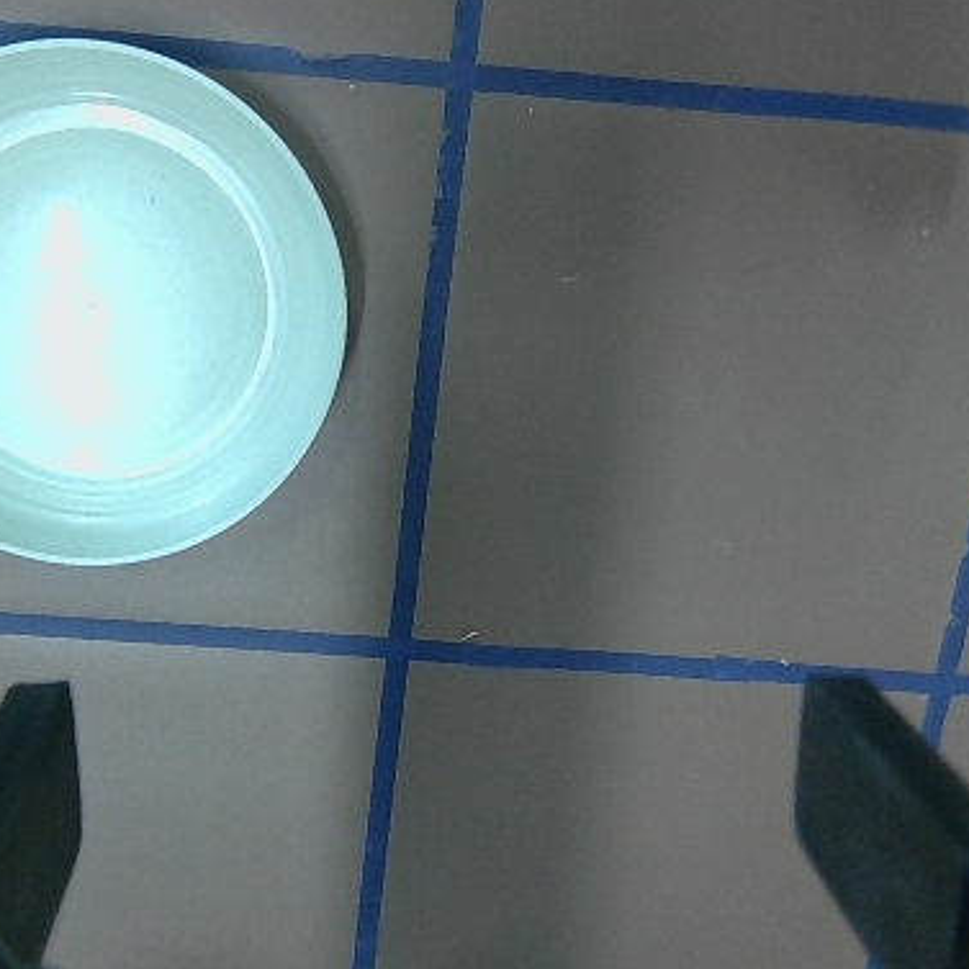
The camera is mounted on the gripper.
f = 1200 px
[INFO] jaw alignment to the plate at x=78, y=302: Left 4.9 inches, up 0.7 inches.
[INFO] fingers to the plate forward along the approach axis: 12.3 inches.
